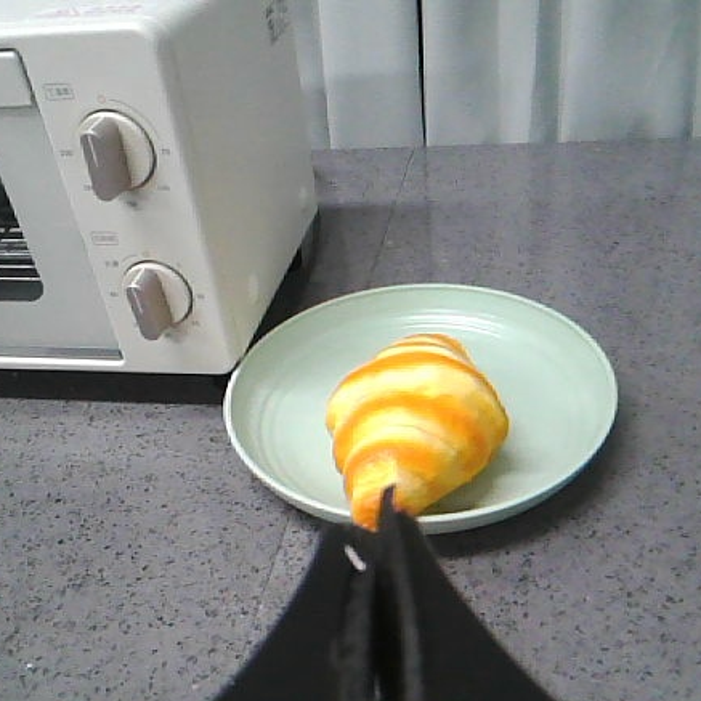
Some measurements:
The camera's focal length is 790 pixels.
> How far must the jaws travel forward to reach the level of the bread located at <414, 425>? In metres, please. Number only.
0.200
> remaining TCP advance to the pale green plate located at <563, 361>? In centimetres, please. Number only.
30.2
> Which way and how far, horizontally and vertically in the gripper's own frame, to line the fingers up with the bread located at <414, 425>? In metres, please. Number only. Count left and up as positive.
[-0.019, -0.067]
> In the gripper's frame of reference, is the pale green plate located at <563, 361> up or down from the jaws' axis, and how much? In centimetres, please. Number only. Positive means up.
-7.6
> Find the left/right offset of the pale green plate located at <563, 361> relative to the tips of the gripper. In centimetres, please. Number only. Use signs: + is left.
-10.6
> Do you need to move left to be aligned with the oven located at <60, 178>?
Yes.
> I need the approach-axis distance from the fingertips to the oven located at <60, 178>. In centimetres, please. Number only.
27.9
